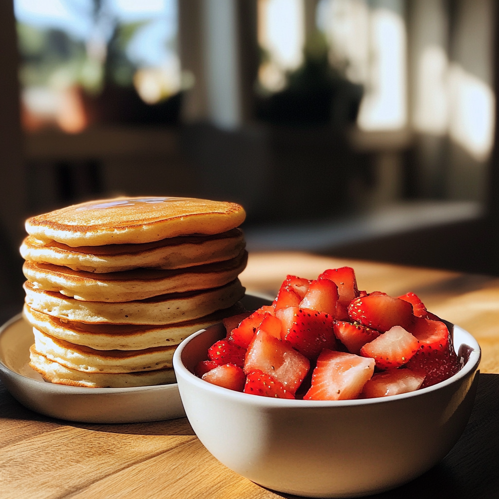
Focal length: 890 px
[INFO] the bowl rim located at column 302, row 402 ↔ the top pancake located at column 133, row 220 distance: 0.142 m.
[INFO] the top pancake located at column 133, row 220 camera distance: 0.434 m.
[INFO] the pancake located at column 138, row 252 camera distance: 0.434 m.
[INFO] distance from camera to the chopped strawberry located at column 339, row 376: 0.353 m.
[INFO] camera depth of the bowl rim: 0.339 m.
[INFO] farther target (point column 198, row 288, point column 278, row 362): Point column 198, row 288.
